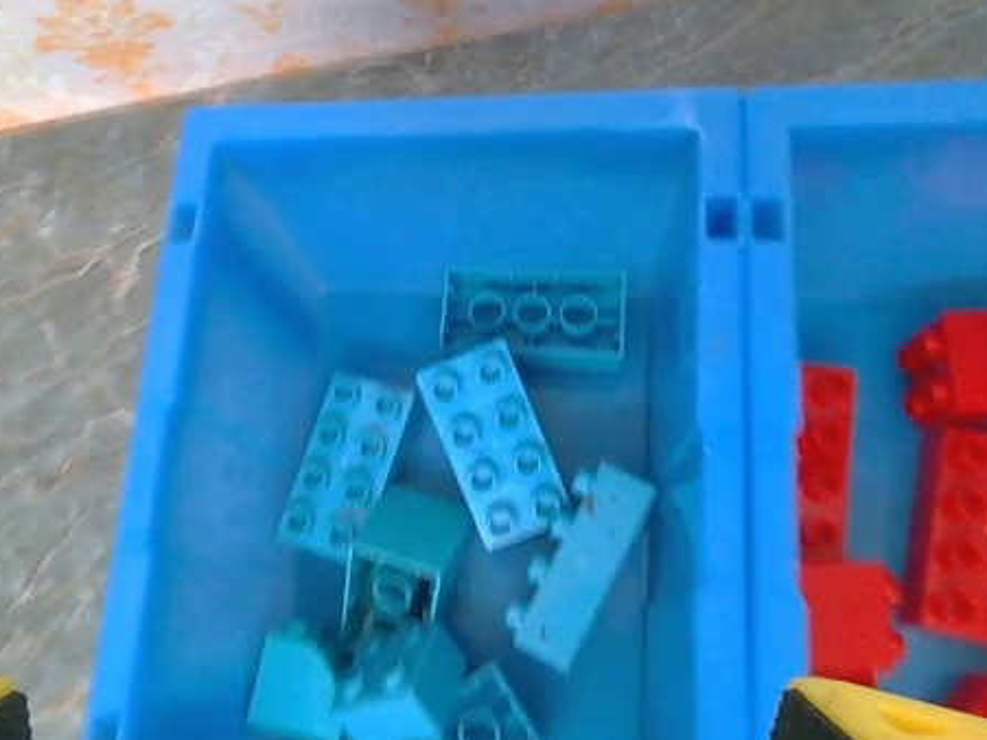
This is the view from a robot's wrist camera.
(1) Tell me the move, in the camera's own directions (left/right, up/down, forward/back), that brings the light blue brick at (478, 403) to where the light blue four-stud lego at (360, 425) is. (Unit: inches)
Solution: left by 1.6, down by 0.3 and forward by 0.9
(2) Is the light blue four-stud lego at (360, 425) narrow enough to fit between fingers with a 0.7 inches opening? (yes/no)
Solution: no
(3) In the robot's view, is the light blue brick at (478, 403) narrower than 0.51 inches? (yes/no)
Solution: no
